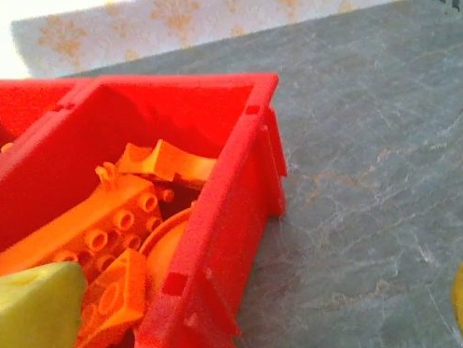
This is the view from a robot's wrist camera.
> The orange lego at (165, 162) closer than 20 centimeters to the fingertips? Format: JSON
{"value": true}
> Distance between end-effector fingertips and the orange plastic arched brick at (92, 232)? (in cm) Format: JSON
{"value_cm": 11.1}
